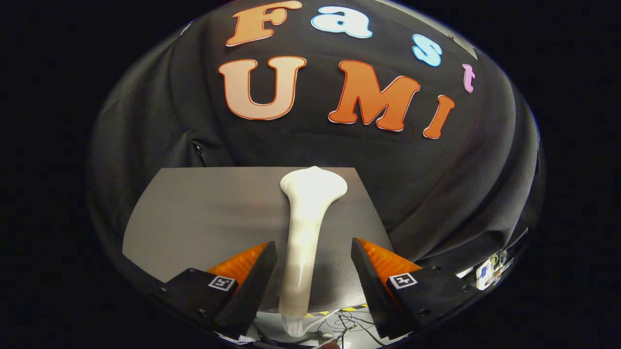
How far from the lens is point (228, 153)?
0.736 m

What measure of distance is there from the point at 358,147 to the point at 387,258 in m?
0.644

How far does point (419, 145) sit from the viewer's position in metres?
0.642

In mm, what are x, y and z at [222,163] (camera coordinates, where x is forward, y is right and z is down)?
(772, -524, -86)

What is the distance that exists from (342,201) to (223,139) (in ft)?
2.299

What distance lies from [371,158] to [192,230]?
0.749 metres

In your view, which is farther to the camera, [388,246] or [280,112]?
[280,112]

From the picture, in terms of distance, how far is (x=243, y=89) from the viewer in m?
0.505

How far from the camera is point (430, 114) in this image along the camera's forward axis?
521 millimetres

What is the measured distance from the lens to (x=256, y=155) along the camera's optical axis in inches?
29.13

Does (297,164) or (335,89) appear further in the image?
(297,164)

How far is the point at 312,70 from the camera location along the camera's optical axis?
464 mm

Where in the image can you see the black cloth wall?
(436, 194)

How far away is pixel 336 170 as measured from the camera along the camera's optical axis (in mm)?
360

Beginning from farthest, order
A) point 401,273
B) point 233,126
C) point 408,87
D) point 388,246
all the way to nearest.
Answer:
point 233,126 > point 408,87 > point 388,246 > point 401,273

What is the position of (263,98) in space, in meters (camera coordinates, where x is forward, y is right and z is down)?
(0.544, -0.212, -0.371)

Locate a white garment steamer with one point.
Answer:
(306, 228)

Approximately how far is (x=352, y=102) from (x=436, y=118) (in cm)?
44.9

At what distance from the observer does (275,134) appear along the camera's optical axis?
66.1 cm
